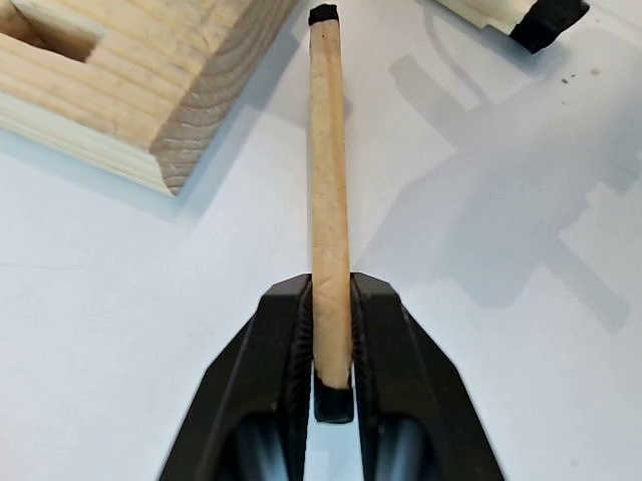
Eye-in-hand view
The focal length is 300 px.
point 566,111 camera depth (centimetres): 14.2
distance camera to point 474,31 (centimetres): 14.9
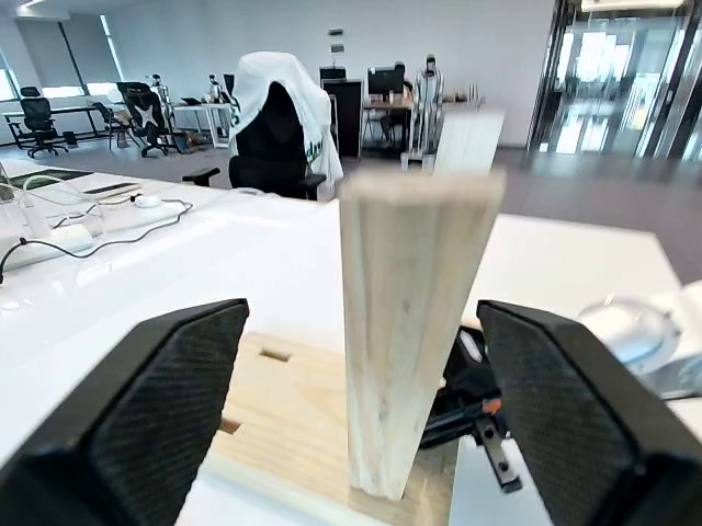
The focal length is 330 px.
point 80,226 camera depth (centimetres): 59.9
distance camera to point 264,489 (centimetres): 22.2
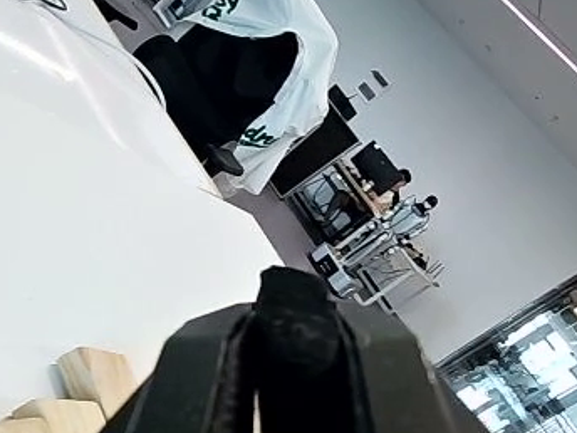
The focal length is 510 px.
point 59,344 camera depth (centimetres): 29.0
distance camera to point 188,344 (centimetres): 7.5
